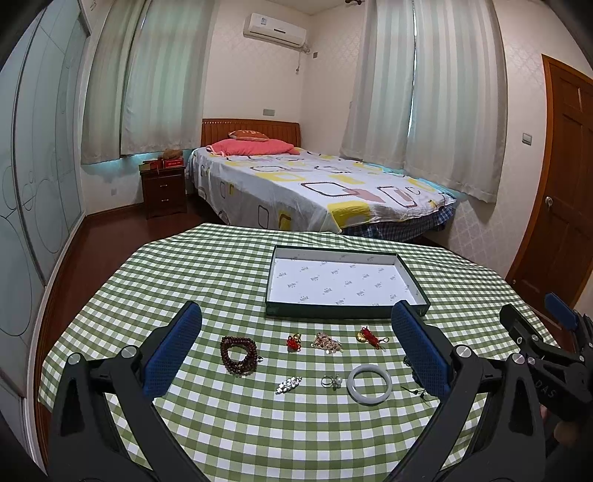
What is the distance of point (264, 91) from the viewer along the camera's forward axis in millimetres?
2459

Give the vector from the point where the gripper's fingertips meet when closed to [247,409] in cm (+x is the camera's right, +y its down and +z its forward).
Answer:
(-6.3, 18.5, 10.0)

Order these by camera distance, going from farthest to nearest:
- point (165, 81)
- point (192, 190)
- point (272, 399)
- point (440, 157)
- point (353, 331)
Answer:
point (192, 190), point (165, 81), point (440, 157), point (353, 331), point (272, 399)

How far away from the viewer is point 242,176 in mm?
1255

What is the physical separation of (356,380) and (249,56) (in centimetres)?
310.9

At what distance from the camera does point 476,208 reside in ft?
4.628

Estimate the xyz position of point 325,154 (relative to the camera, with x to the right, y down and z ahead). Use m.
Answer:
(0.358, -1.037, 2.666)

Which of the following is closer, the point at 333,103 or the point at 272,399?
the point at 272,399

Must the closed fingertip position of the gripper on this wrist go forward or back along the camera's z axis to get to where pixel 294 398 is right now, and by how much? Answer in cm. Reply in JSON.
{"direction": "forward", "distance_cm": 12.3}

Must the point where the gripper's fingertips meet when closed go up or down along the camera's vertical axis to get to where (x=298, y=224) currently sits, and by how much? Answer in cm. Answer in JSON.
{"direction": "up", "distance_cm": 9.3}

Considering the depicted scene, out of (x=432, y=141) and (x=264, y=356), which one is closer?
(x=264, y=356)

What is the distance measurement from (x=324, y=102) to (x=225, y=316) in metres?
2.819

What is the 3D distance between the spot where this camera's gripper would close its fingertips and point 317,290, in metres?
0.353

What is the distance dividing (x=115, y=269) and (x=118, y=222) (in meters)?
0.876

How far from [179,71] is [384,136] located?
2.200 m

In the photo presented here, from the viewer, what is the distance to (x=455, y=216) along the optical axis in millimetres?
1579

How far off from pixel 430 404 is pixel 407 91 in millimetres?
2211

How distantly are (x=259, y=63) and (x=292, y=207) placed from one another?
8.185 ft

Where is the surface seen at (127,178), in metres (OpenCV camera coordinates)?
(-1.802, -0.648, 1.875)

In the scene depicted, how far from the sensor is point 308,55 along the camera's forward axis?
2.447 meters

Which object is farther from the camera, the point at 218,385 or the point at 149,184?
the point at 149,184

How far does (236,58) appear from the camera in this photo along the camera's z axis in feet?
6.594

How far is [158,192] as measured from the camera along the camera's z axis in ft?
6.128

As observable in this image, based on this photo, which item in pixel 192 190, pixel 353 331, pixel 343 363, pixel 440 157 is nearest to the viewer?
pixel 343 363

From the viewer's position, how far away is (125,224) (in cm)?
175.7

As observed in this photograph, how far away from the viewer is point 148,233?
5.398ft

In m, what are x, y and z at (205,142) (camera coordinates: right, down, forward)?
(-1.009, -1.072, 2.236)
